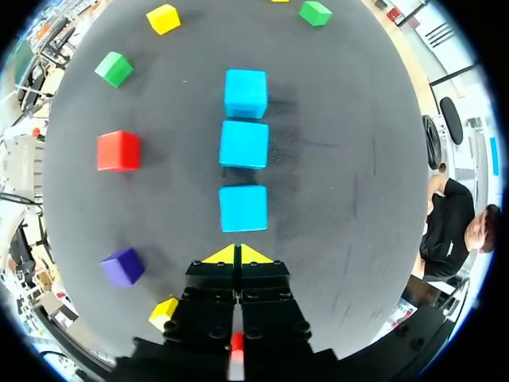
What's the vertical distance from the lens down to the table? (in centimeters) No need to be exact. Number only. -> 14
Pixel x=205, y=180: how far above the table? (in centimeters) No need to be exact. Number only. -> 0
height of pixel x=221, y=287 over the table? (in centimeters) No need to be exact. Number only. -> 7
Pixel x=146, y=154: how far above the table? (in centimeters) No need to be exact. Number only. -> 0
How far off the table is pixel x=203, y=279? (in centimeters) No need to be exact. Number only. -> 7
